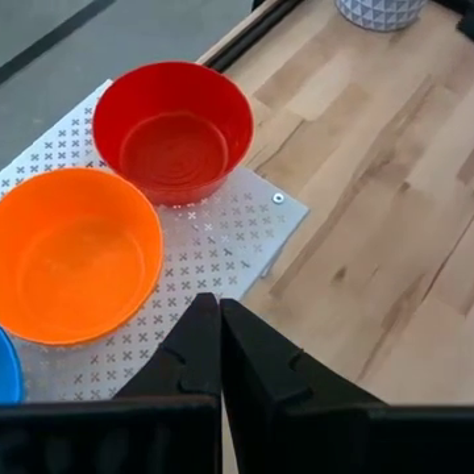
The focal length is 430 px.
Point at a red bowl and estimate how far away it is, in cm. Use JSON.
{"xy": [173, 119], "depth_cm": 36.5}
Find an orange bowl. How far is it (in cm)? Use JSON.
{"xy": [67, 252], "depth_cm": 30.9}
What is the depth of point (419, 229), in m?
0.485
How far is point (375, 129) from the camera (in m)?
0.543
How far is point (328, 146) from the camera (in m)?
0.532
